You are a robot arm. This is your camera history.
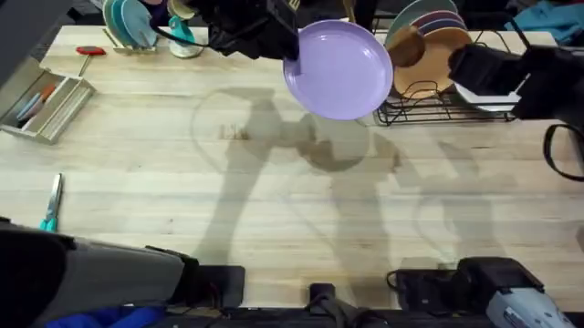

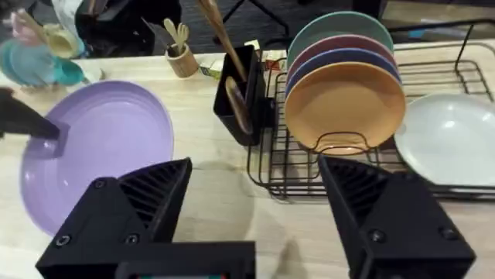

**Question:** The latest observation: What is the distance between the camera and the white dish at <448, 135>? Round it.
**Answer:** 0.45 m

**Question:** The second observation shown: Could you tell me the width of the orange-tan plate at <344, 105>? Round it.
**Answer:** 0.18 m

